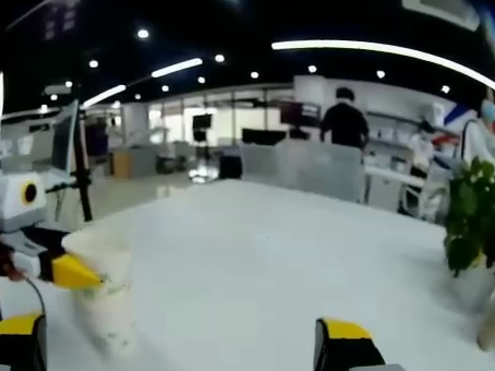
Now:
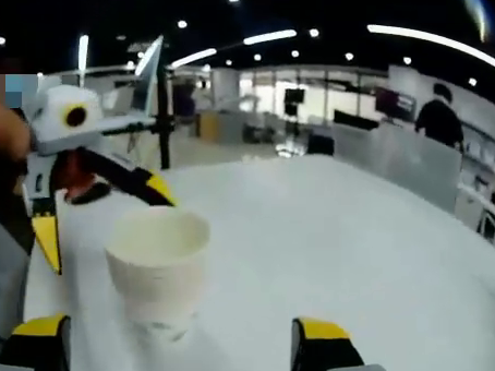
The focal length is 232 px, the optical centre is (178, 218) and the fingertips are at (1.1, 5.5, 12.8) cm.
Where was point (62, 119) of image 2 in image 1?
[20, 197]
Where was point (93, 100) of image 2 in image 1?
[38, 177]
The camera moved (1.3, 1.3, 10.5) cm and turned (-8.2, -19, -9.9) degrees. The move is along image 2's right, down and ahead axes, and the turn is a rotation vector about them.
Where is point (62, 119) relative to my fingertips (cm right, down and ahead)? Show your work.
Match in image 1: (20, 197)
Lens distortion: too large to triangulate
Depth by eye ≈ 18.6 cm
Right of the camera ≈ -11.0 cm
Down from the camera ≈ -9.4 cm
Offset = (right, down, depth) - fingertips = (-11.0, -9.4, 18.6) - (1.1, 5.5, 12.8) = (-12.1, -14.9, 5.8) cm
Between the fingers? no
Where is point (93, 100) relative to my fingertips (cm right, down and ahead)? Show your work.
Match in image 1: (38, 177)
Lens distortion: too large to triangulate
Depth by eye ≈ 19.4 cm
Right of the camera ≈ -8.3 cm
Down from the camera ≈ -11.5 cm
Offset = (right, down, depth) - fingertips = (-8.3, -11.5, 19.4) - (1.1, 5.5, 12.8) = (-9.4, -17.0, 6.6) cm
Between the fingers? no
